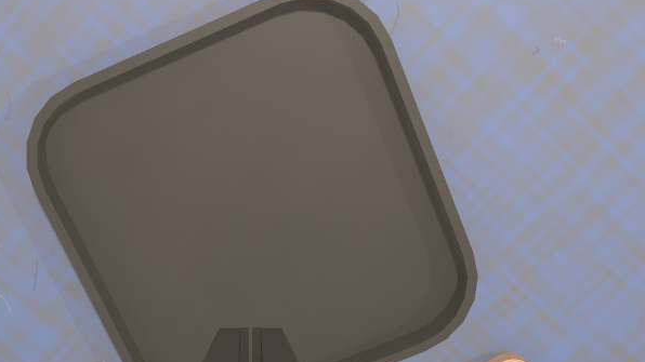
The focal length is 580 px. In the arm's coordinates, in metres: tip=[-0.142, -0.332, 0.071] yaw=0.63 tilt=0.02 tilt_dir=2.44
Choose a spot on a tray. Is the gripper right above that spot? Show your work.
Tray: at (257, 196)
Where the gripper would land: (251, 223)
Error right in the image ~ 0.002 m
Error up in the image ~ 0.012 m
Image right, in the arm's axes = (cos(yaw), sin(yaw)) = (cos(0.63), sin(0.63)) = (0.808, 0.589)
Image up, in the arm's axes = (-sin(yaw), cos(yaw)) = (-0.589, 0.808)
Move = error right * image right + error up * image up = 0.002 * (0.808, 0.589) + 0.012 * (-0.589, 0.808) = (-0.005, 0.011) m
New position = tip + move = (-0.142, -0.332) + (-0.005, 0.011) = (-0.147, -0.321) m
Distance to move = sqrt((-0.005)**2 + 0.011**2) = 0.012 m
Lined up (within 0.02 m)? 0.012 < 0.02, so yes
